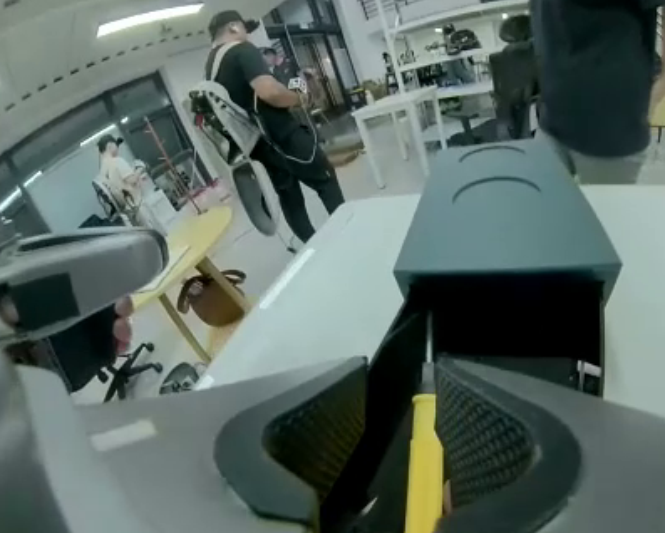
**What's the depth to the spot at (339, 322)? Measure in inches.**
10.5 inches.

**From the cabinet at (505, 215), how far is the spot at (371, 320)? Measure in inches.**
6.3 inches.

**What's the depth of the cabinet at (505, 215) in this frame? Measure in inches.**
6.4 inches.

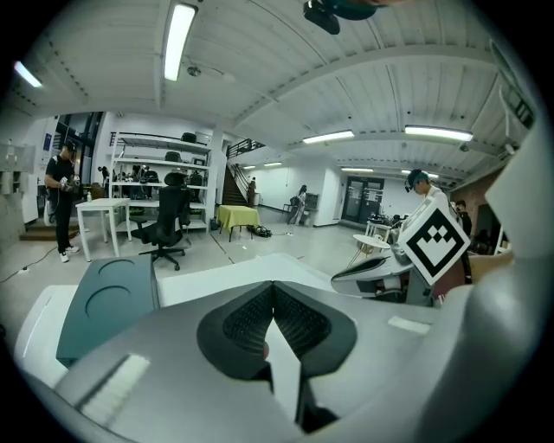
**What's the depth to the spot at (347, 212)? Measure in inches.**
229.9 inches.

**From the spot at (325, 135), how far is the spot at (199, 203)? Measure in inches.**
128.7 inches.

**What's the depth of the spot at (199, 203) in this frame? Measure in inches.**
115.1 inches.

